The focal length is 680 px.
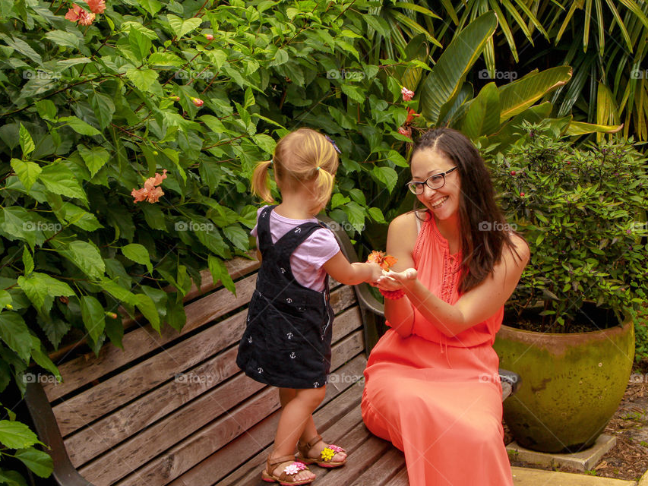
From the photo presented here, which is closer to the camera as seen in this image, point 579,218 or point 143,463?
point 143,463

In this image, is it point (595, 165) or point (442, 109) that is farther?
point (442, 109)

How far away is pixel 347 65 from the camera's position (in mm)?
3618

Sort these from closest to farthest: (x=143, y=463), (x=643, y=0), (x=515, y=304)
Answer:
(x=143, y=463) → (x=515, y=304) → (x=643, y=0)

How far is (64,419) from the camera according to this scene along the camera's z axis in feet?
5.81

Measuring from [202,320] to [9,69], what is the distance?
926 mm

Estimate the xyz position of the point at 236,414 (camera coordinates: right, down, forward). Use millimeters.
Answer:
(-287, 563, 2253)

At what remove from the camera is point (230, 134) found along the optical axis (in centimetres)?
224

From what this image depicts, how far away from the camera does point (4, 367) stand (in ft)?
5.37

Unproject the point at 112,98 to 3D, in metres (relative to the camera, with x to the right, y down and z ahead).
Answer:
(-0.57, -0.39, 1.85)

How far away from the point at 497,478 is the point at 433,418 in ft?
0.80

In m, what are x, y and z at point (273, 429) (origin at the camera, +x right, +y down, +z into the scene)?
(-0.18, 0.66, 2.41)

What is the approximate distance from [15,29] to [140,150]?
486mm

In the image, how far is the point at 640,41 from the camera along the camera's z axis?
192 inches

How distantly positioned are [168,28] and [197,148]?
63 centimetres

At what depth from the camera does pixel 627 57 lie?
4.97 meters

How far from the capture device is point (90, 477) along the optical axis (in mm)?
1830

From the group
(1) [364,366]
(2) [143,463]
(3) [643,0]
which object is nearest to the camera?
(2) [143,463]

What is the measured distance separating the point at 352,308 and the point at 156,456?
106cm

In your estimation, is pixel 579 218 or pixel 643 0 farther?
pixel 643 0

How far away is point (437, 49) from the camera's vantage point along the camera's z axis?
5.35 metres

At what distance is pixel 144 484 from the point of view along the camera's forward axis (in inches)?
76.5

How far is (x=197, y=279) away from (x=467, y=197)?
35.8 inches
